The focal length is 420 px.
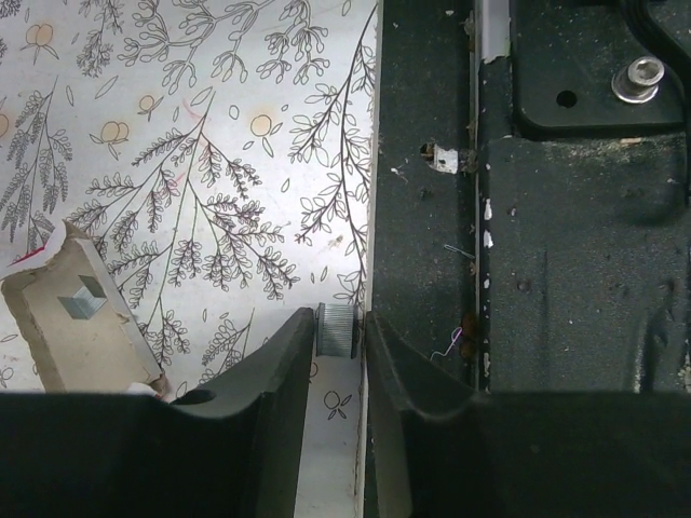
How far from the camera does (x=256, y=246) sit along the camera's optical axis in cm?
16.0

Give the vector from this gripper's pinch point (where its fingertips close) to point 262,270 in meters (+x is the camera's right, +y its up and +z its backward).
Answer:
(-0.028, 0.016, -0.009)

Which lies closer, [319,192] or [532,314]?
[532,314]

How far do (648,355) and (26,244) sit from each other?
0.241 meters

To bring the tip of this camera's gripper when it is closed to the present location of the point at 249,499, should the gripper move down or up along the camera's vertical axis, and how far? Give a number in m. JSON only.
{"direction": "down", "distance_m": 0.017}

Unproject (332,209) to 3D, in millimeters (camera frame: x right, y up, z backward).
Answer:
(-6, 20, -157)

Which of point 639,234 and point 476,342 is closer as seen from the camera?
point 639,234

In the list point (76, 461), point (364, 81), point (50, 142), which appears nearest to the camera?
point (76, 461)

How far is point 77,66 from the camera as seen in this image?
189 millimetres

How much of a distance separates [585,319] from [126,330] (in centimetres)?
16.6

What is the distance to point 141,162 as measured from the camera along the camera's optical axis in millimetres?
175

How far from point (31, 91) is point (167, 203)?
0.094 m

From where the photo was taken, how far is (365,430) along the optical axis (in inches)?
5.66

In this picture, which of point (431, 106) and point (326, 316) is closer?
point (326, 316)

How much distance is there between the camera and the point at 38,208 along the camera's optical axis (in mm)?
181

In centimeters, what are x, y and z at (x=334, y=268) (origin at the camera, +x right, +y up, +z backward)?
(-0.5, -0.1, -15.3)

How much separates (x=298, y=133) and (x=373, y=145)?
3.0 cm

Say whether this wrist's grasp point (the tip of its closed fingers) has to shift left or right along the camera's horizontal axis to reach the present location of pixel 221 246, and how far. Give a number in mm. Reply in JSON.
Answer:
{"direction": "left", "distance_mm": 45}

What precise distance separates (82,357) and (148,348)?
3.0cm

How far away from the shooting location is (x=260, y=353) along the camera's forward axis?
10.1 cm

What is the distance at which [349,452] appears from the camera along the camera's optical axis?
0.143m

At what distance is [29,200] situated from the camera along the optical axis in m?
0.183

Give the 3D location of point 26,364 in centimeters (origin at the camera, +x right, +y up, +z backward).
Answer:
(-13.3, -4.1, -17.1)

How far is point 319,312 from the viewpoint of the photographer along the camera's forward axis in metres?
0.152

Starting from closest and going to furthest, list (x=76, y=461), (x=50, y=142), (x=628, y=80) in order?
(x=76, y=461), (x=628, y=80), (x=50, y=142)

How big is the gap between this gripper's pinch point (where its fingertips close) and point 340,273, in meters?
0.016

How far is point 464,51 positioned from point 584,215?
0.286ft
